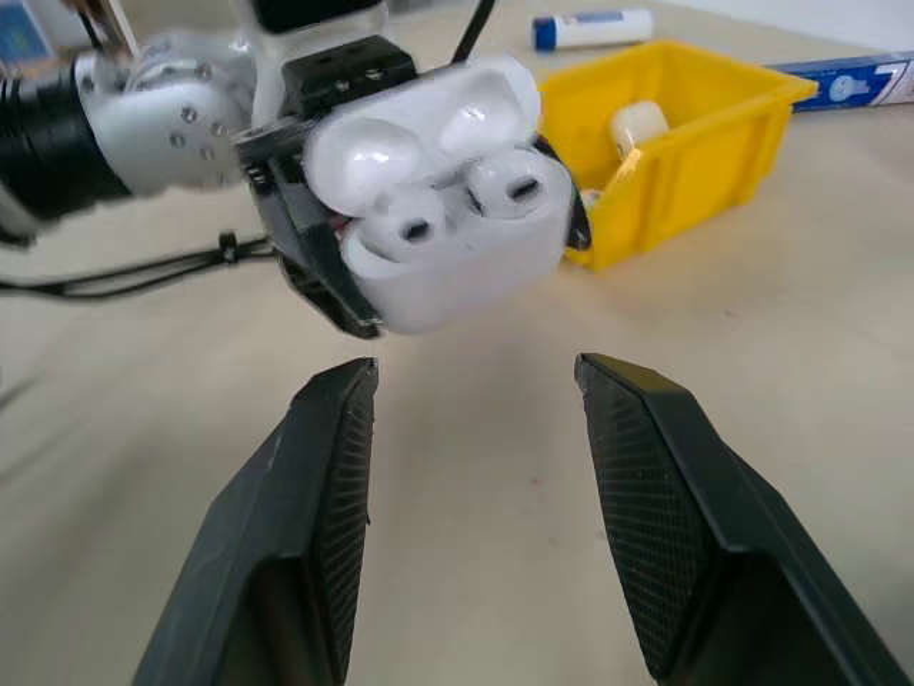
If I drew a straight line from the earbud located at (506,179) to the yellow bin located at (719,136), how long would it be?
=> 27.1 centimeters
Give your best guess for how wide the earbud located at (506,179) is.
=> 1.8 centimeters
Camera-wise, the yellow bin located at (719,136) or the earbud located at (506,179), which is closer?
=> the earbud
